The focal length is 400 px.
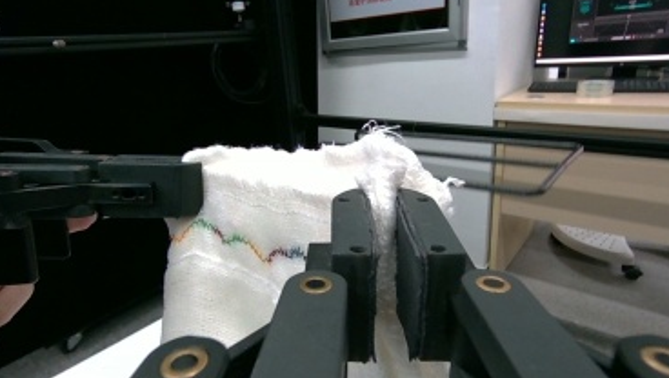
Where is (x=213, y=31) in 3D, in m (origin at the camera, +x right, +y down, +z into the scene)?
(-0.402, -0.524, 1.334)

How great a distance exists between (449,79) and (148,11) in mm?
1012

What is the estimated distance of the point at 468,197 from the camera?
1.505 m

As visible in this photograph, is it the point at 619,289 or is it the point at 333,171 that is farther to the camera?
the point at 619,289

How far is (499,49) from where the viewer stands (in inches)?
50.67

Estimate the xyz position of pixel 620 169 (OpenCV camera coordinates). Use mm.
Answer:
(877, -58, 1180)

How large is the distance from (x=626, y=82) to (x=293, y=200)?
1587mm

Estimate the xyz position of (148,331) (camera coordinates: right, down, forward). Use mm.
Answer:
(-249, 192, 530)

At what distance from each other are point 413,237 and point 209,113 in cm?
152.9

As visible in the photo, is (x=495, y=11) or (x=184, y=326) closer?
(x=184, y=326)

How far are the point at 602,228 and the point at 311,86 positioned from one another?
120.6 cm

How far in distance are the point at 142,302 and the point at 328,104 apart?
3.755 ft

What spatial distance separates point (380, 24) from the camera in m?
1.482

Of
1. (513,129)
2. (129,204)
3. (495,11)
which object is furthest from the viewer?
(495,11)

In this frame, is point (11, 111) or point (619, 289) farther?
point (619, 289)

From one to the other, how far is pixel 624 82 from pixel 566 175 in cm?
38.8

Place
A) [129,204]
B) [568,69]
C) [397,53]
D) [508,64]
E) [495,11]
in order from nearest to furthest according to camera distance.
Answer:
[129,204] < [495,11] < [508,64] < [397,53] < [568,69]

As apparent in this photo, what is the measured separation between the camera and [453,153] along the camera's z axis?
4.757 ft

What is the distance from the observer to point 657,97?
116.6 centimetres

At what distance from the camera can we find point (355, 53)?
1602 millimetres

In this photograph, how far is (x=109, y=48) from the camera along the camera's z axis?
43.18 inches

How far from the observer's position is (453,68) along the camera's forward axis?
137.3 centimetres

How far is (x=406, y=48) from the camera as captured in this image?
1.458 meters
